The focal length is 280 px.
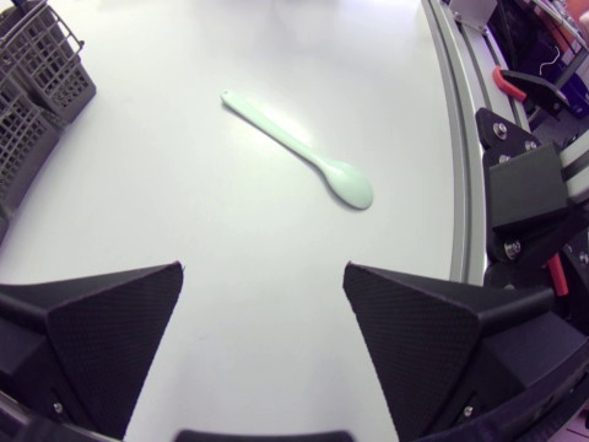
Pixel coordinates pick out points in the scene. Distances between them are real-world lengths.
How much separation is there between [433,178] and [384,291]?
150 mm

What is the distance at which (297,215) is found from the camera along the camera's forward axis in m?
0.179

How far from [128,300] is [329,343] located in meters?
0.126

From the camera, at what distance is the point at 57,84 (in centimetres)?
14.7

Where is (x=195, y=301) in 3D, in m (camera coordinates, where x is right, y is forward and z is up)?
(-0.059, 0.158, -0.050)

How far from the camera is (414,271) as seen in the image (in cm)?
17.4

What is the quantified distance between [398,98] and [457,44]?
10.1 cm

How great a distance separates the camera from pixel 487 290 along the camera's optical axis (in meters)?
0.058

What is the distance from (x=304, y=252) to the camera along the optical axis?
173 mm

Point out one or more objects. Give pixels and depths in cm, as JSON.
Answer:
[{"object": "green spoon", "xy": [300, 146], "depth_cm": 19.2}]

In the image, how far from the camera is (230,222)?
17.4 cm

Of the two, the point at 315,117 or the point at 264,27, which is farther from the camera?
the point at 264,27

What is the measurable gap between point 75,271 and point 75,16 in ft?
1.395

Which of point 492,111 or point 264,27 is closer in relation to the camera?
point 492,111

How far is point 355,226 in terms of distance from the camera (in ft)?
0.590

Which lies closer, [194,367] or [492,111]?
[194,367]

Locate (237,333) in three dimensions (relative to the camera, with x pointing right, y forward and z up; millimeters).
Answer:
(-33, 155, -68)

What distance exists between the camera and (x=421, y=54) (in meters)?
0.243
